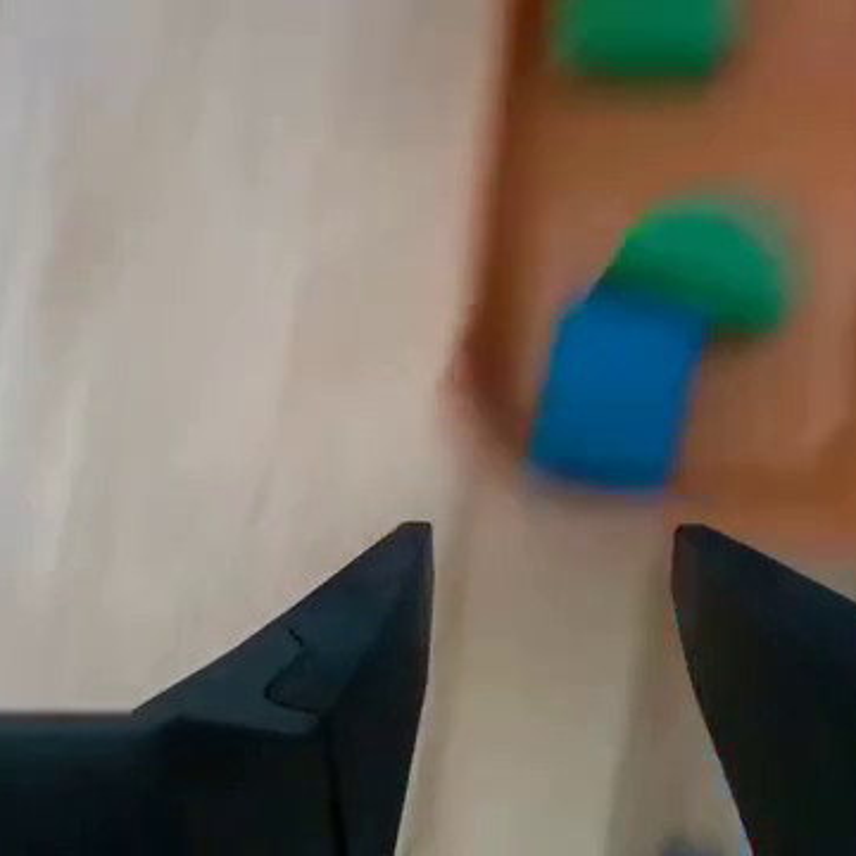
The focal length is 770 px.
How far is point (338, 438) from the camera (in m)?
0.187
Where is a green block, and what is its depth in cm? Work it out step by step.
Position in the image: (628, 39)
Endpoints: (557, 40), (735, 40)
Apparent size = 735 - 557 = 178 px
Real size: about 4.1 cm
Distance from the camera = focal length * real size / apparent size = 770 * 4.1 / 178 = 17.7 cm
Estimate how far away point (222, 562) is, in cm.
18.5
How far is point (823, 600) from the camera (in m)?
0.080
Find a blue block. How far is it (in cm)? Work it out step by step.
Position in the image: (612, 407)
Endpoints: (593, 486), (641, 297)
Apparent size = sqrt((641 - 593)^2 + (486 - 297)^2) = 195 px
Real size: about 4.2 cm
Distance from the camera = focal length * real size / apparent size = 770 * 4.2 / 195 = 16.6 cm
